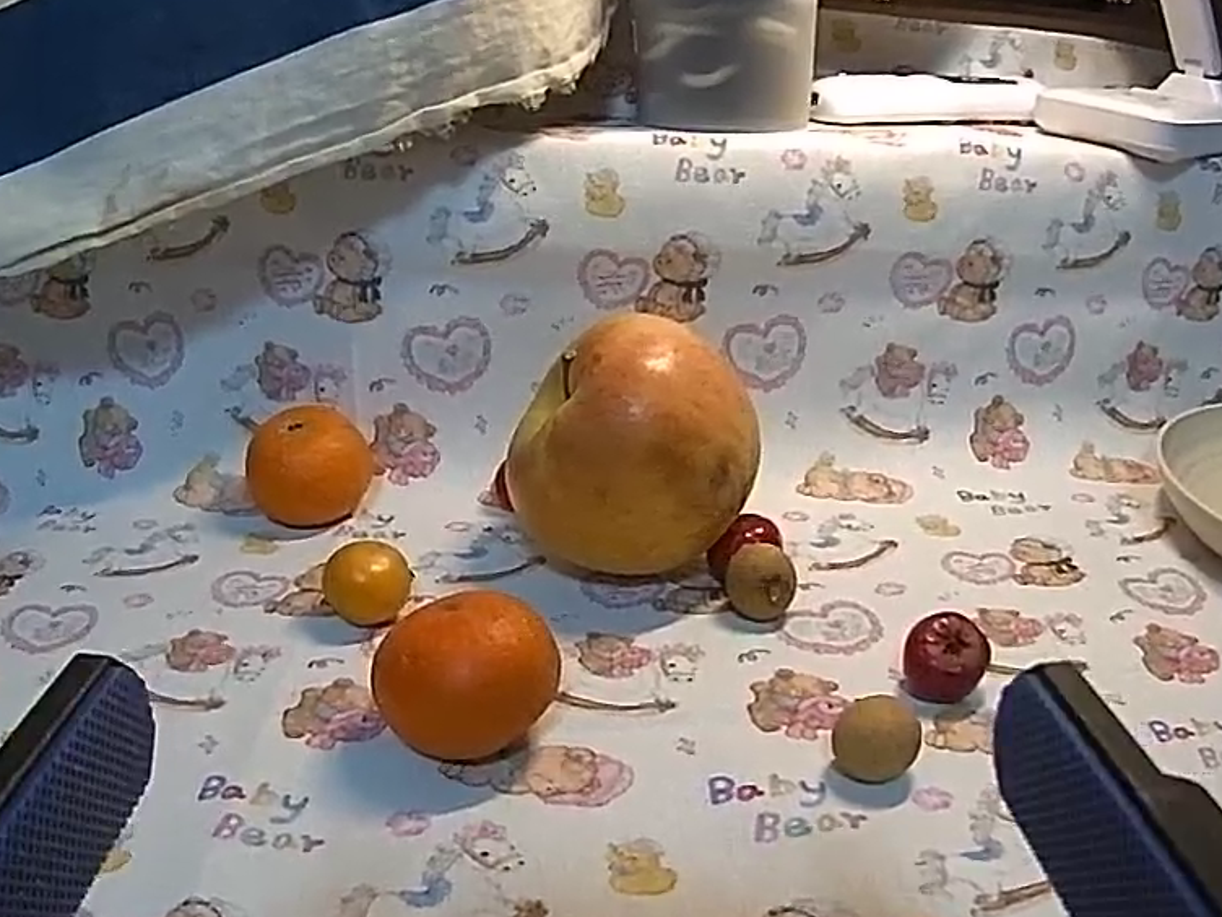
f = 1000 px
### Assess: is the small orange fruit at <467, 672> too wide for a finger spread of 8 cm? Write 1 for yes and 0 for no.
0

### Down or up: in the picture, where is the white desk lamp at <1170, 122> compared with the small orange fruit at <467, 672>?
up

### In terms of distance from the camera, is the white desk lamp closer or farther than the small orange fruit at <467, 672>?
farther

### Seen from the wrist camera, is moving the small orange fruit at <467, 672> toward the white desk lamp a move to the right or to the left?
right

